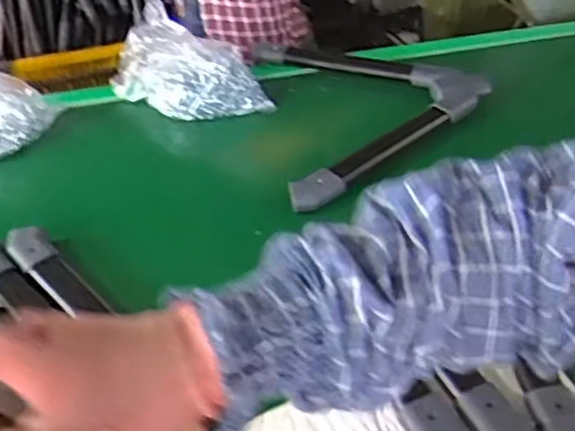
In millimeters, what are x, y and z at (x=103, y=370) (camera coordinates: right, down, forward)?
(-73, 62, 284)

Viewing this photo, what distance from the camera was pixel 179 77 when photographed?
115.8 cm

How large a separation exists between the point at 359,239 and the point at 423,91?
2.987 ft

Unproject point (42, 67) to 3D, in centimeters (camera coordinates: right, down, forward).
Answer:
(-65.3, -39.4, 185.5)

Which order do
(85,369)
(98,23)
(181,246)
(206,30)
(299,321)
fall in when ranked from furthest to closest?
(98,23) → (206,30) → (181,246) → (299,321) → (85,369)

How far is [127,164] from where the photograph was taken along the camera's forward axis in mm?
1229

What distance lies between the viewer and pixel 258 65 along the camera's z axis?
1.31 m

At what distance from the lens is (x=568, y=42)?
137.4cm

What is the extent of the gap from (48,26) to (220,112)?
35.72 inches

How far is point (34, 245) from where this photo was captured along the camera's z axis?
3.070 feet

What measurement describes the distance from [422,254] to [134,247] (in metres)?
1.03

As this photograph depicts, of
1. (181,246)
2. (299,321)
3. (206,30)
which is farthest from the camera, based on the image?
(206,30)

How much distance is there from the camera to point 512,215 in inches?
14.12

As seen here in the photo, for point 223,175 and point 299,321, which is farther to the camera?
point 223,175

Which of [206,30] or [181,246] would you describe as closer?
[181,246]

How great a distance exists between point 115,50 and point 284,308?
5.543 feet

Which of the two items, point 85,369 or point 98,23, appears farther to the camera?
point 98,23

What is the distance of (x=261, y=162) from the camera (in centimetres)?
131.9

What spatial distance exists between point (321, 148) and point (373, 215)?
3.107 feet

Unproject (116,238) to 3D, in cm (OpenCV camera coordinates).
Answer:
(-31.4, 4.2, 129.1)

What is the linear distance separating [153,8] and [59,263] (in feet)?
1.74

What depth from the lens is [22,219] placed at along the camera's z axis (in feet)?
3.96

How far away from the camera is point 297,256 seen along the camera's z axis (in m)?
0.35
